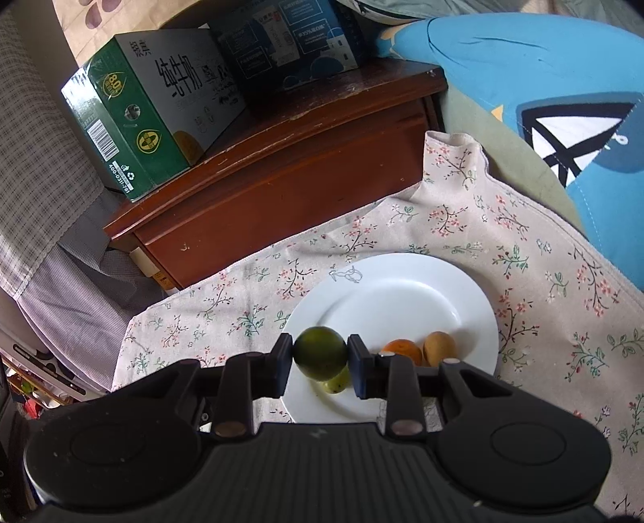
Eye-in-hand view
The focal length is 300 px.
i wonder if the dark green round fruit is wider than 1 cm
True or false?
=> true
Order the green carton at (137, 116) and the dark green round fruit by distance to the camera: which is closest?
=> dark green round fruit
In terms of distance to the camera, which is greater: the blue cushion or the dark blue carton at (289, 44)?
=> dark blue carton
